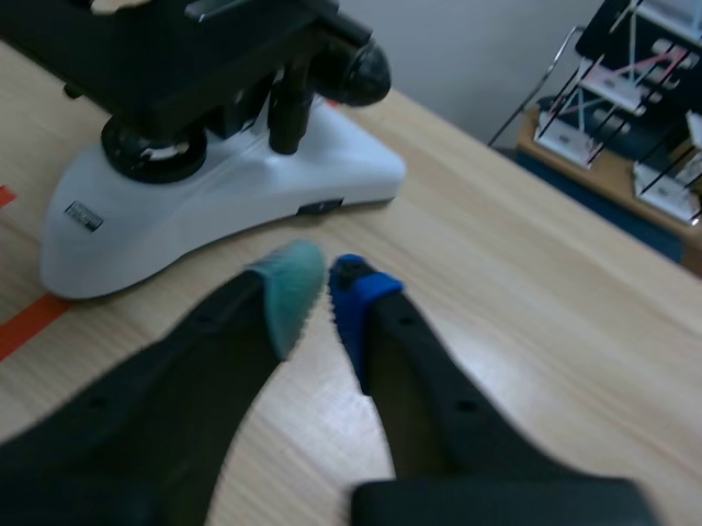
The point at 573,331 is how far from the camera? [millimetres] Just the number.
399

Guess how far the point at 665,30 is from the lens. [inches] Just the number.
37.4

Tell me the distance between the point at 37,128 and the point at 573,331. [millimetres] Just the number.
509

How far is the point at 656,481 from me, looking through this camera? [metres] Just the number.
0.339

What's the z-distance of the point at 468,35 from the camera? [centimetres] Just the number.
122.3

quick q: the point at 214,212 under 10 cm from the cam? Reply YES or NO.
NO.

